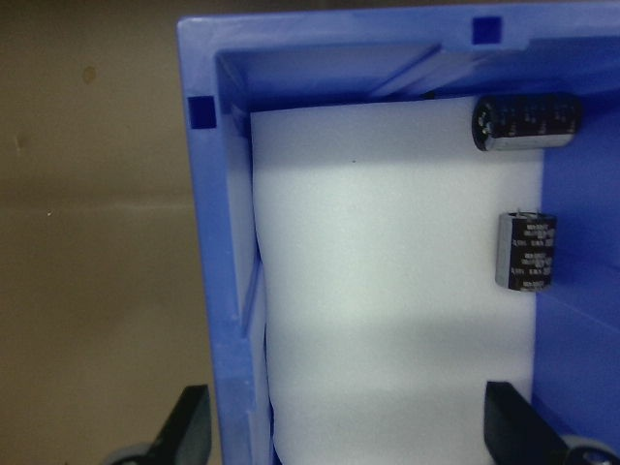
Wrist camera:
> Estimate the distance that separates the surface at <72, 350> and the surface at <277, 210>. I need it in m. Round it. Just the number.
0.17
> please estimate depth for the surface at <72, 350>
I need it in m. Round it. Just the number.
0.30
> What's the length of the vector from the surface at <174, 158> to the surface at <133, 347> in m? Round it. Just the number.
0.13
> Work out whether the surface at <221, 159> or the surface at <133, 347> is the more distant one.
surface at <133, 347>
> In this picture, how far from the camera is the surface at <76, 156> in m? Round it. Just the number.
0.27
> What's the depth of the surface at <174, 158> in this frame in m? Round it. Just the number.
0.27
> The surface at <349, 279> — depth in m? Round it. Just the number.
0.27
